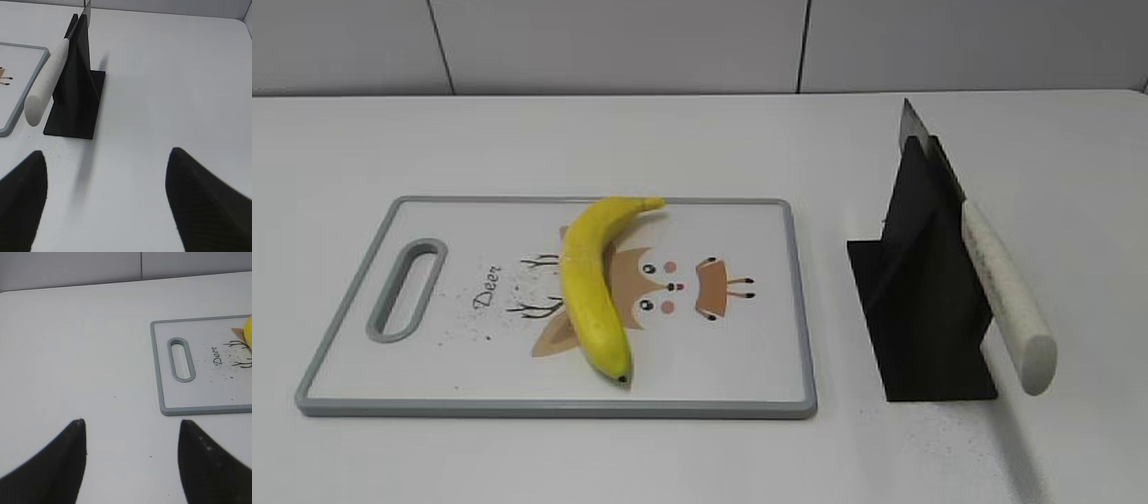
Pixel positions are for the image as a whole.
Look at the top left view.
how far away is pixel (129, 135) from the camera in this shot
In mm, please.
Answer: 411 mm
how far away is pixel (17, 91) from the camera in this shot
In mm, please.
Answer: 447 mm
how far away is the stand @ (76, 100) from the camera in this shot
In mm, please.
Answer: 392 mm
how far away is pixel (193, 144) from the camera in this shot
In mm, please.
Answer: 407 mm
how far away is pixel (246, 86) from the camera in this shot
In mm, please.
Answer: 492 mm
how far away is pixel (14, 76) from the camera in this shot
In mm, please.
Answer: 469 mm
